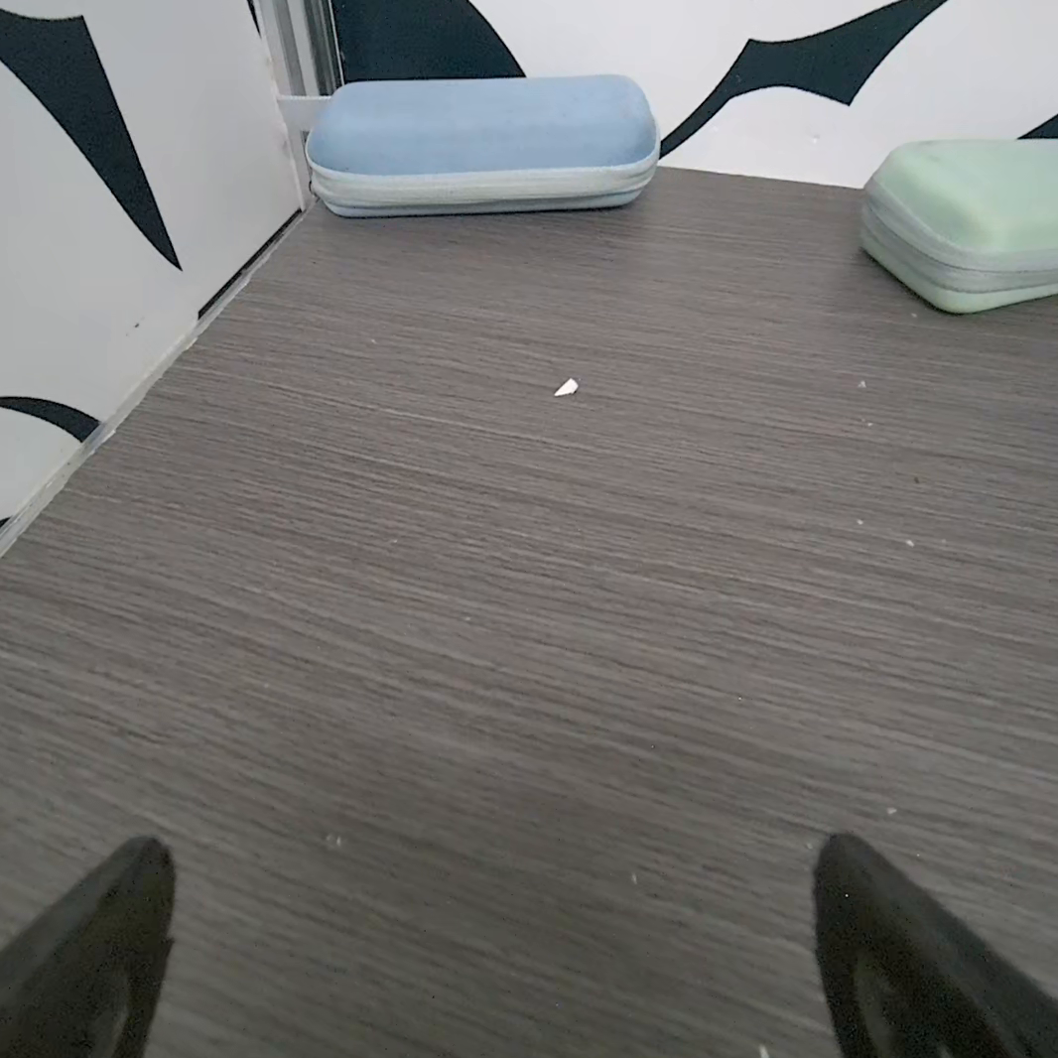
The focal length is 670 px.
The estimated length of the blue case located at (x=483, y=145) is 0.18 m.
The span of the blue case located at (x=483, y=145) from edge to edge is 0.07 m.
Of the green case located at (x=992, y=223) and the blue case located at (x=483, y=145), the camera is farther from the blue case.
